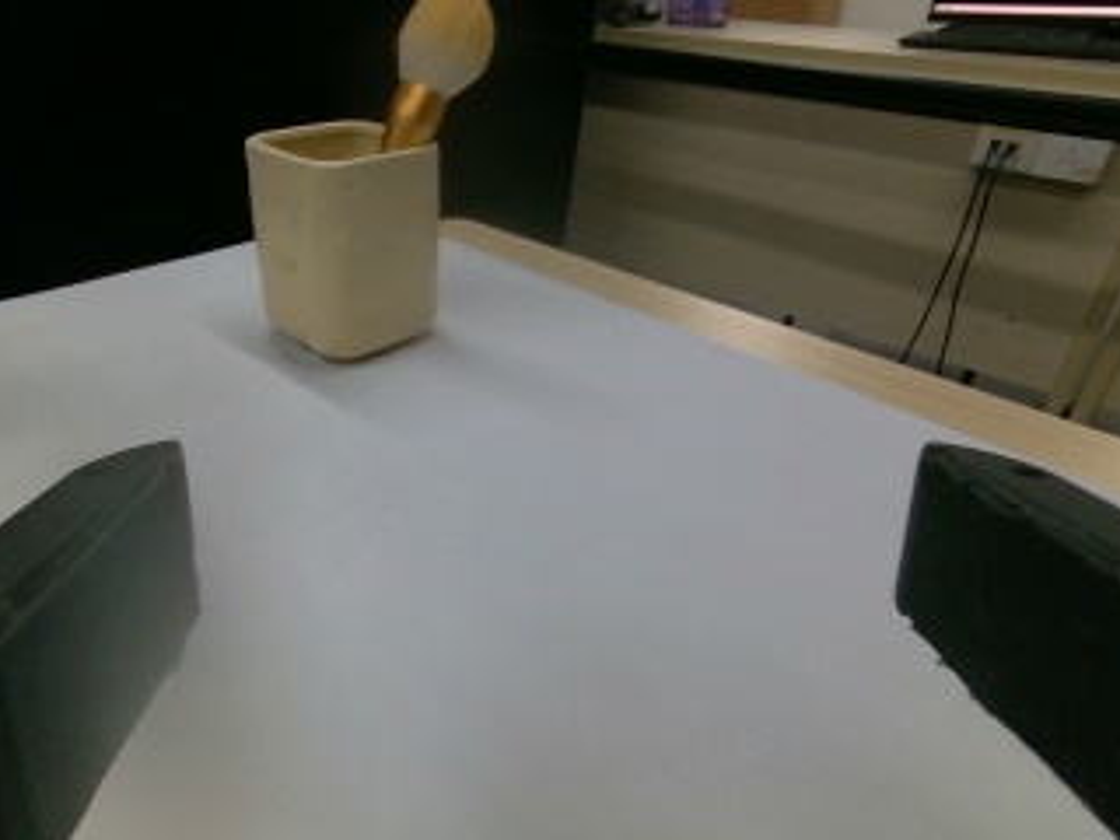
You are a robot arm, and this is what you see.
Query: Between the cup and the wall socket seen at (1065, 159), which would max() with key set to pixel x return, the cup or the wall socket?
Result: the wall socket
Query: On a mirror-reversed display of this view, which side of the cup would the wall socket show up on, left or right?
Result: left
